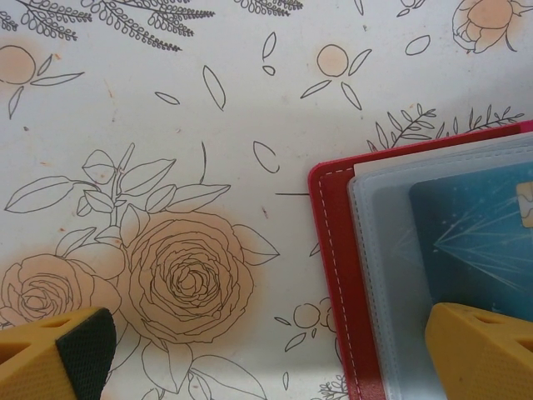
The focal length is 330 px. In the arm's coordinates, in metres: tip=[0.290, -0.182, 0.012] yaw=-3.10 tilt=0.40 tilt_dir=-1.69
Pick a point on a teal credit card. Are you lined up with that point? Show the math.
Teal credit card: at (470, 237)
Spot straight below the gripper: (268, 313)
Error right in the image ~ 0.055 m
Error up in the image ~ 0.024 m
Image right, in the arm's axes = (cos(yaw), sin(yaw)) = (cos(-3.10), sin(-3.10)) = (-0.999, -0.042)
Image up, in the arm's axes = (-sin(yaw), cos(yaw)) = (0.042, -0.999)
Move = error right * image right + error up * image up = 0.055 * (-0.999, -0.042) + 0.024 * (0.042, -0.999) = (-0.054, -0.026) m
Target = tip + move = (0.290, -0.182) + (-0.054, -0.026) = (0.236, -0.208) m
Length of the move = sqrt((-0.054)**2 + (-0.026)**2) = 0.060 m
Lined up (within 0.02 m)? 0.060 >= 0.02, so no
